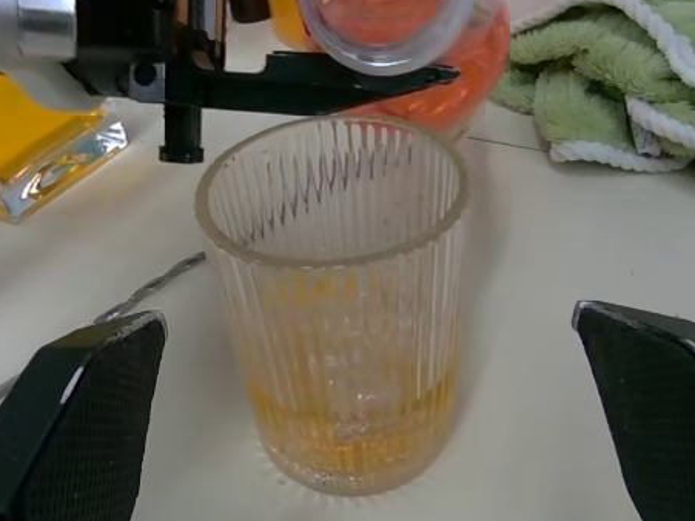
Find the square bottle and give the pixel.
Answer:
(14, 136)

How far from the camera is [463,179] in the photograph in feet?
0.49

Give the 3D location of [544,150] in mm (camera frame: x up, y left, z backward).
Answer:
(58, -103, -325)

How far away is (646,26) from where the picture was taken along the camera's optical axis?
282 mm

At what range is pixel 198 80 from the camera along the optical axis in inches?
6.74

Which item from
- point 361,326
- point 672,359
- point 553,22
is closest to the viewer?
point 672,359

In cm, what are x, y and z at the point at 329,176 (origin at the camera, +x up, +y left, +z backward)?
(2.4, 0.6, -17.6)

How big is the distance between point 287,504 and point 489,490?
0.06 m

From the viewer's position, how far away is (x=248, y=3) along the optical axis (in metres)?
0.48

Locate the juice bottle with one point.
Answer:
[398, 16]

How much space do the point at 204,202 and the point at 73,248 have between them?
0.568 ft

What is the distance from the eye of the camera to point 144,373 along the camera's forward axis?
3.58 inches

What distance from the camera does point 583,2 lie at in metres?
0.30

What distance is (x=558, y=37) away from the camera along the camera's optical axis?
308 mm

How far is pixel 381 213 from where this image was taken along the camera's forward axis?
178 mm

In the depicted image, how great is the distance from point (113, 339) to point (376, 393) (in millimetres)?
89

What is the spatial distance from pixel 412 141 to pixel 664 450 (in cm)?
10.5

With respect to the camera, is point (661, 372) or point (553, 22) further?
point (553, 22)

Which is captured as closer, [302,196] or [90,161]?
[302,196]
